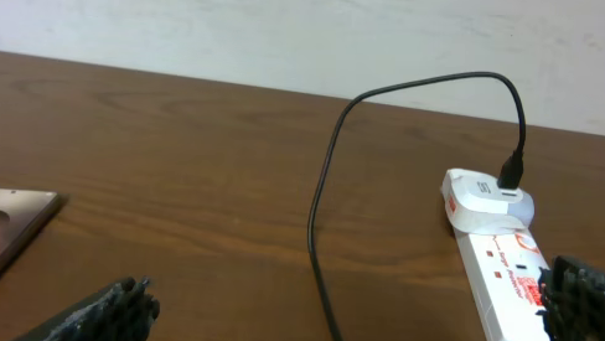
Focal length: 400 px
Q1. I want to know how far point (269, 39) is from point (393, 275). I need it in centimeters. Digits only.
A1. 39.5

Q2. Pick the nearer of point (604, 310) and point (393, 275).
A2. point (604, 310)

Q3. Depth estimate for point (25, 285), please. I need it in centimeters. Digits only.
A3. 29.6

